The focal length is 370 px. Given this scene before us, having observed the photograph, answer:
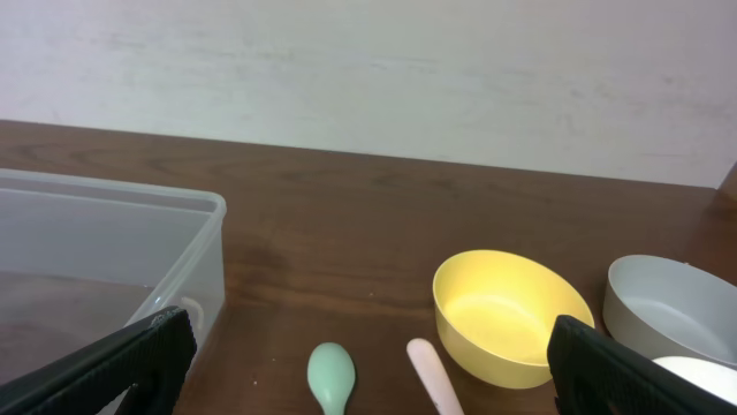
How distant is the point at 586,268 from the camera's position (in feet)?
1.319

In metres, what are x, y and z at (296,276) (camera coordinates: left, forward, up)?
(0.065, 0.356, -0.067)

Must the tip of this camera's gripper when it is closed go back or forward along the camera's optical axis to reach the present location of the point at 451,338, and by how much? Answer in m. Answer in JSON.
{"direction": "forward", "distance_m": 0.177}

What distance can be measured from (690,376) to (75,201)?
465 mm

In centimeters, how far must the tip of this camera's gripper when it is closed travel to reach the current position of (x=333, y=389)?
18.4

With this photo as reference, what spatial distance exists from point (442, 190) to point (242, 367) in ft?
1.158

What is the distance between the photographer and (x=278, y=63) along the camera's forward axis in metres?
0.538

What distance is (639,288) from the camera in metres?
0.361

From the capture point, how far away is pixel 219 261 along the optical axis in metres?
0.287

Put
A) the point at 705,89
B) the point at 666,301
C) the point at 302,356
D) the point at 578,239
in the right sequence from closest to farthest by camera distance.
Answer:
the point at 302,356
the point at 666,301
the point at 578,239
the point at 705,89

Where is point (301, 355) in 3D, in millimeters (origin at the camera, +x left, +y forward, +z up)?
(48, 282, -113)

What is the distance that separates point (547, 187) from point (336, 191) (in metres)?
0.318

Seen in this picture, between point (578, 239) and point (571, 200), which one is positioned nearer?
point (578, 239)

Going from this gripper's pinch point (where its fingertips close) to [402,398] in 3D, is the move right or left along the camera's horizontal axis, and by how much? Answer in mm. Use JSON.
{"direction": "right", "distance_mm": 26}

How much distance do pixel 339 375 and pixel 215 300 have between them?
0.381 feet

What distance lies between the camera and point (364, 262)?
1.256 ft

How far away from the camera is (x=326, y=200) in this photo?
481 mm

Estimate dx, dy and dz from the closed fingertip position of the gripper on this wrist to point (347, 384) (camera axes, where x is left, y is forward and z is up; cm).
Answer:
(1.2, 16.4, -8.9)

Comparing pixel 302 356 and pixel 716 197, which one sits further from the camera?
pixel 716 197

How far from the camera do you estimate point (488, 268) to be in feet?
1.124

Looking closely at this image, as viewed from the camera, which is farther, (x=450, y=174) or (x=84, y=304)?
(x=450, y=174)

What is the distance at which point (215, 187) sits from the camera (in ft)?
1.585

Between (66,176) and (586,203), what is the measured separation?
599 millimetres

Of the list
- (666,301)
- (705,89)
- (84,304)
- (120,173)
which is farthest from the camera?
(705,89)

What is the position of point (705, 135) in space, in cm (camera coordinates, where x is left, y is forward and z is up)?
(-51.8, 56.3, 10.7)

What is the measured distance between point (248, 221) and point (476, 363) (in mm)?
284

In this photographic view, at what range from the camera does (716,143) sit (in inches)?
22.37
